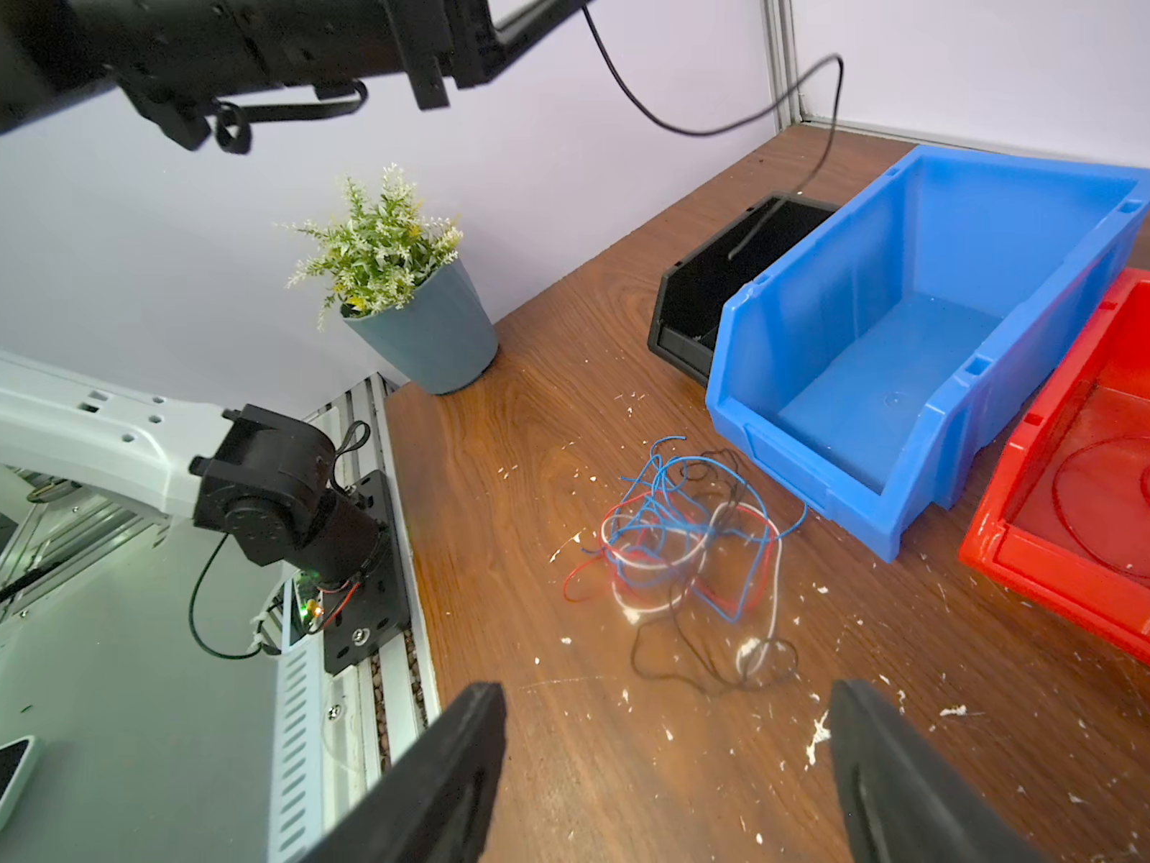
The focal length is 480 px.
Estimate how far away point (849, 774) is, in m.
0.08
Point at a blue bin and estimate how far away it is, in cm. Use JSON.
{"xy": [890, 343], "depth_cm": 41.3}
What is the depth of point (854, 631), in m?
0.28
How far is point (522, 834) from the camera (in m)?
0.27
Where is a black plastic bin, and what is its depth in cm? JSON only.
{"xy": [707, 277], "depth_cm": 46.8}
